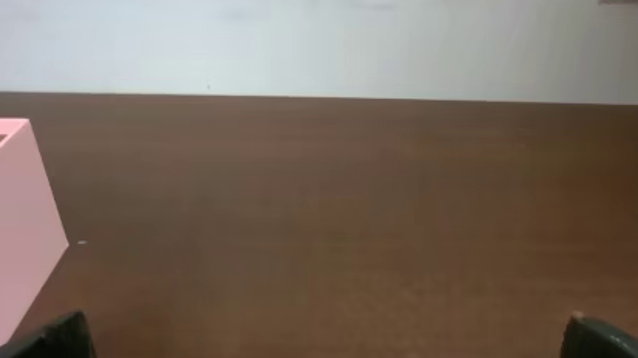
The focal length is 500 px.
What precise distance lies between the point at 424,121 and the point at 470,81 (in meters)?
0.098

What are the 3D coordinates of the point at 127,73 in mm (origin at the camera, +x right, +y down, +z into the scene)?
(-233, -129, 612)

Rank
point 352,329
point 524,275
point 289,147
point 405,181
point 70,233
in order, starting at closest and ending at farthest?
1. point 352,329
2. point 524,275
3. point 70,233
4. point 405,181
5. point 289,147

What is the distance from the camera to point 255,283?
345mm

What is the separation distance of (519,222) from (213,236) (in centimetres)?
24.6

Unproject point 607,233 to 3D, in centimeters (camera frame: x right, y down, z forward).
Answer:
(23.4, 4.4, 39.9)

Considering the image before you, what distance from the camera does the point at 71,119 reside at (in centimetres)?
55.1

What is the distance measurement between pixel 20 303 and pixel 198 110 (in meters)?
0.310

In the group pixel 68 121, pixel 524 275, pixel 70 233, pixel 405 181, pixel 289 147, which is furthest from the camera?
pixel 68 121

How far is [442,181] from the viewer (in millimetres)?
459

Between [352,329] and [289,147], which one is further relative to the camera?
[289,147]

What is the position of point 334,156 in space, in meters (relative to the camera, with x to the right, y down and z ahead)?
(0.016, -0.022, 0.493)

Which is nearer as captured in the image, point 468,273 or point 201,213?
point 468,273

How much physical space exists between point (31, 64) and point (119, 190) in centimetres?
28.7

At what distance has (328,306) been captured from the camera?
1.077 feet

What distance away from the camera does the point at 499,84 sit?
61.3 cm

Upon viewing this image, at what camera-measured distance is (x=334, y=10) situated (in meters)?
0.567

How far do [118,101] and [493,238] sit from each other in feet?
1.468

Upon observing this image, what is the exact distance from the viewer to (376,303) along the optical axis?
332 millimetres

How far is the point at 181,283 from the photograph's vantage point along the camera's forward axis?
1.128 ft

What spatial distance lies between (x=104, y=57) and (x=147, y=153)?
0.616 ft

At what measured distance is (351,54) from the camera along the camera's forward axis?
595 mm

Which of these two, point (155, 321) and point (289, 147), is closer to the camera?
point (155, 321)
